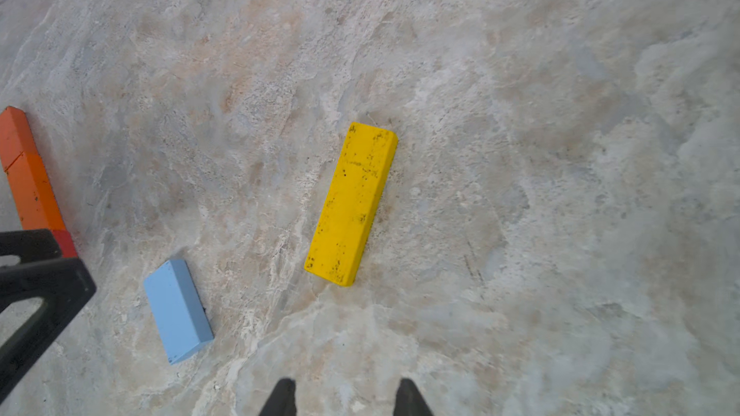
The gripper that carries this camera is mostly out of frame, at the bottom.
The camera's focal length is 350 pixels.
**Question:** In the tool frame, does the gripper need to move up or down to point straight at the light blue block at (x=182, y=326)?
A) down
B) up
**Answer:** A)

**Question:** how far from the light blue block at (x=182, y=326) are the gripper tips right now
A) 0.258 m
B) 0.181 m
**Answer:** B)

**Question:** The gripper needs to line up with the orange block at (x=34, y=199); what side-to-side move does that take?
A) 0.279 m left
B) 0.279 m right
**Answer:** A)

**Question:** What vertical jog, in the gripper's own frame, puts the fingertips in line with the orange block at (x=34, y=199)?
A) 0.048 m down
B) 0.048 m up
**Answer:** A)

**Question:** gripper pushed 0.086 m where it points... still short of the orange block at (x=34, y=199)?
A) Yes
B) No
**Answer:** A)

